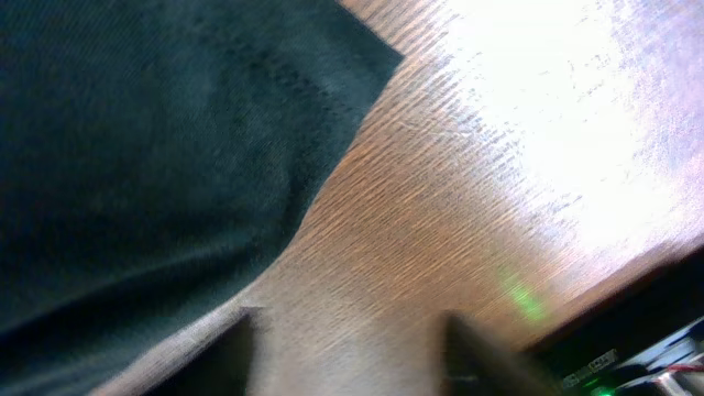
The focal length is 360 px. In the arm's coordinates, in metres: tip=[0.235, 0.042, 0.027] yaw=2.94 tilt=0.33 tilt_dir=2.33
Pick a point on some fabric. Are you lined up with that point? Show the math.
Fabric: at (187, 103)
Spot straight below the gripper: (319, 234)
Error right in the picture ≈ -0.031 m
Error up in the picture ≈ 0.052 m
Picture right, in the arm's axes = (cos(yaw), sin(yaw)) = (cos(2.94), sin(2.94)) = (-0.980, 0.200)
Picture up, in the arm's axes = (-sin(yaw), cos(yaw)) = (-0.200, -0.980)
Move = error right × picture right + error up × picture up = -0.031 × (-0.980, 0.200) + 0.052 × (-0.200, -0.980) = (0.020, -0.057) m
Goal = tip + move = (0.235, 0.042) + (0.020, -0.057) = (0.255, -0.015) m
Distance to move = √(0.020² + (-0.057)²) = 0.060 m
Lined up (within 0.02 m)? 0.060 ≥ 0.02, so no
